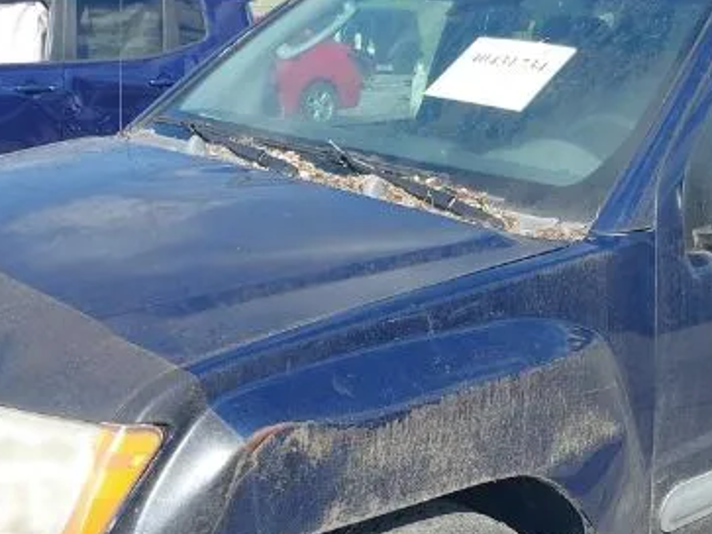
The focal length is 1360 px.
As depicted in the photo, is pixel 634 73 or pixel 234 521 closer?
pixel 234 521

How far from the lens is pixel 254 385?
88.0 inches

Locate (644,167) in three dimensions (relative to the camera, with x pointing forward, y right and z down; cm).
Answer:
(296, 63, -21)

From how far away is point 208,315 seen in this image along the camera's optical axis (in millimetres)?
2411

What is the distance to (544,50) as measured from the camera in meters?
3.36

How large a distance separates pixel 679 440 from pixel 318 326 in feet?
3.51

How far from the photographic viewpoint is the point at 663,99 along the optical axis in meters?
3.07

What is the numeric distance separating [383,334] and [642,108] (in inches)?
39.4

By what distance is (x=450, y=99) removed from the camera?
3.38 meters

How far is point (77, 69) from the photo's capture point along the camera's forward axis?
9330 millimetres

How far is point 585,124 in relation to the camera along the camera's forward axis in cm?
312

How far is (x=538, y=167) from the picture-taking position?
3080 millimetres

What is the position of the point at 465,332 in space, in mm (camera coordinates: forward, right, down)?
(2537, 205, 123)

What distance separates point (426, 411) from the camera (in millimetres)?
2373

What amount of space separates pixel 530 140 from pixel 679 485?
0.87 metres

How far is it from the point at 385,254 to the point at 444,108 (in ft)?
2.51

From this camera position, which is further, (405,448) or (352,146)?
(352,146)

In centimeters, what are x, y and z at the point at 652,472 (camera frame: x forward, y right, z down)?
(297, 66, 45)

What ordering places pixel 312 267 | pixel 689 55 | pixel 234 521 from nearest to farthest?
1. pixel 234 521
2. pixel 312 267
3. pixel 689 55

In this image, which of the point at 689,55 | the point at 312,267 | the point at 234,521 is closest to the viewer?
the point at 234,521

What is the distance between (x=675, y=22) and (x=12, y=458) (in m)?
1.89

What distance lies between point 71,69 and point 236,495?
297 inches
